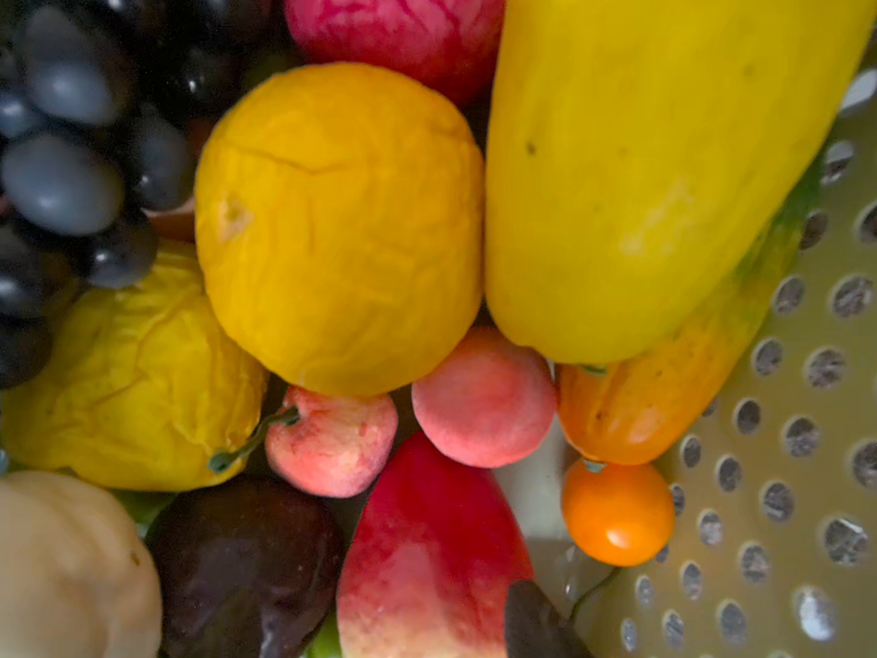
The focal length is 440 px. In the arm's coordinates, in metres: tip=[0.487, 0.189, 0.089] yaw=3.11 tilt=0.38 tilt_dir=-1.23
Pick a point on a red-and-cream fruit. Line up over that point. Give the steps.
Red-and-cream fruit: pixel (428, 564)
Spot straight below the gripper: (390, 558)
Offset right in the image ≈ 0.009 m
Offset up in the image ≈ -0.001 m
Image right, in the arm's axes = (cos(yaw), sin(yaw)) = (cos(3.11), sin(3.11)) = (-1.000, 0.032)
Image up, in the arm's axes = (-sin(yaw), cos(yaw)) = (-0.032, -1.000)
Move = offset right * image right + offset up * image up = 0.009 * (-1.000, 0.032) + (-0.001) * (-0.032, -1.000) = (-0.009, 0.001) m
Target = tip + move = (0.487, 0.189) + (-0.009, 0.001) = (0.478, 0.190) m
Length of the move = sqrt((-0.009)^2 + 0.001^2) = 0.009 m
Lined up to begin with (within 0.02 m)? 0.009 < 0.02, so yes
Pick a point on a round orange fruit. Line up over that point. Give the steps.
Round orange fruit: pixel (340, 230)
Spot straight below the gripper: (390, 558)
Offset right in the image ≈ -0.007 m
Offset up in the image ≈ 0.075 m
Image right, in the arm's axes = (cos(yaw), sin(yaw)) = (cos(3.11), sin(3.11)) = (-1.000, 0.032)
Image up, in the arm's axes = (-sin(yaw), cos(yaw)) = (-0.032, -1.000)
Move = offset right * image right + offset up * image up = -0.007 * (-1.000, 0.032) + 0.075 * (-0.032, -1.000) = (0.005, -0.075) m
Target = tip + move = (0.487, 0.189) + (0.005, -0.075) = (0.492, 0.114) m
Length of the move = sqrt(0.005^2 + (-0.075)^2) = 0.075 m
Lined up to begin with (within 0.02 m)? 0.075 >= 0.02, so no
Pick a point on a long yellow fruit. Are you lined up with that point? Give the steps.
Long yellow fruit: pixel (639, 143)
Spot straight below the gripper: (390, 558)
Offset right in the image ≈ 0.040 m
Offset up in the image ≈ 0.083 m
Image right, in the arm's axes = (cos(yaw), sin(yaw)) = (cos(3.11), sin(3.11)) = (-1.000, 0.032)
Image up, in the arm's axes = (-sin(yaw), cos(yaw)) = (-0.032, -1.000)
Move = offset right * image right + offset up * image up = 0.040 * (-1.000, 0.032) + 0.083 * (-0.032, -1.000) = (-0.043, -0.082) m
Target = tip + move = (0.487, 0.189) + (-0.043, -0.082) = (0.444, 0.107) m
Length of the move = sqrt((-0.043)^2 + (-0.082)^2) = 0.093 m
Lined up (within 0.02 m)? 0.093 >= 0.02, so no
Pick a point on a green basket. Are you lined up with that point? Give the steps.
Green basket: pixel (840, 376)
Spot straight below the gripper: (390, 558)
Offset right in the image ≈ 0.097 m
Offset up in the image ≈ 0.047 m
Image right, in the arm's axes = (cos(yaw), sin(yaw)) = (cos(3.11), sin(3.11)) = (-1.000, 0.032)
Image up, in the arm's axes = (-sin(yaw), cos(yaw)) = (-0.032, -1.000)
Move = offset right * image right + offset up * image up = 0.097 * (-1.000, 0.032) + 0.047 * (-0.032, -1.000) = (-0.099, -0.044) m
Target = tip + move = (0.487, 0.189) + (-0.099, -0.044) = (0.388, 0.145) m
Length of the move = sqrt((-0.099)^2 + (-0.044)^2) = 0.108 m
Lined up (within 0.02 m)? 0.108 >= 0.02, so no
